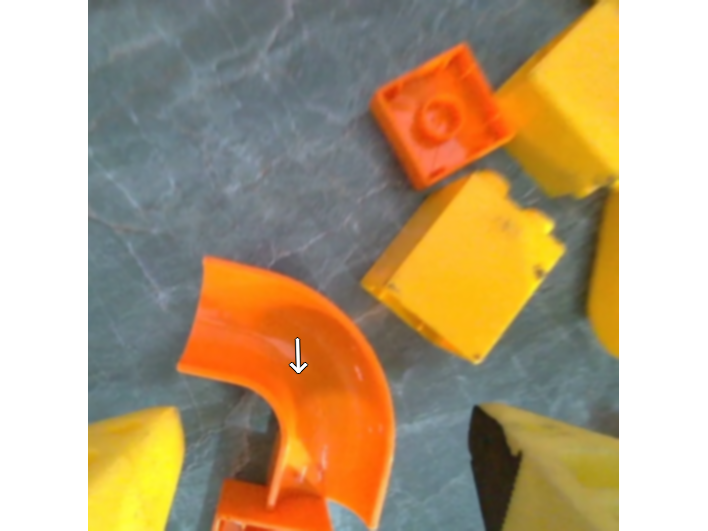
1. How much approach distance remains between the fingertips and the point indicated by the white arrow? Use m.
0.032 m
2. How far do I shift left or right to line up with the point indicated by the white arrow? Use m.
Left: 0.006 m
